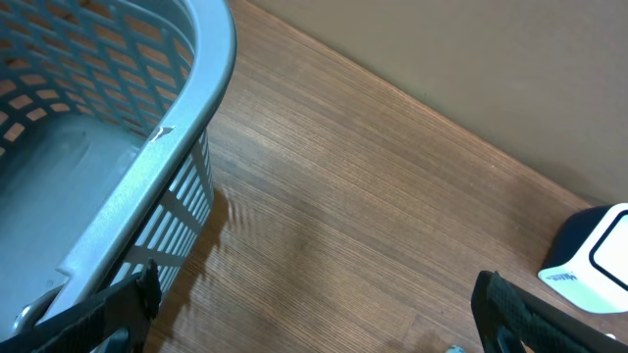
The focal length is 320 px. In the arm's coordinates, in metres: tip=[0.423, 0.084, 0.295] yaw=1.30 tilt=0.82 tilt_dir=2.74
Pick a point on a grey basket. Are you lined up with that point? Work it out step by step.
Grey basket: pixel (117, 147)
Spot straight below the gripper: (278, 293)
Error right in the picture: about -0.207 m
Error up in the picture: about 0.166 m
Picture right, in the arm's axes = (cos(yaw), sin(yaw)) = (cos(1.30), sin(1.30)) = (0.267, 0.964)
Picture up, in the arm's axes = (-sin(yaw), cos(yaw)) = (-0.964, 0.267)
Move = error right * picture right + error up * picture up = -0.207 * (0.267, 0.964) + 0.166 * (-0.964, 0.267) = (-0.215, -0.155) m
Goal = tip + move = (0.423, 0.084) + (-0.215, -0.155) = (0.208, -0.071) m
Distance to move = sqrt((-0.215)^2 + (-0.155)^2) = 0.265 m
Lined up (within 0.02 m)? 0.265 >= 0.02, so no
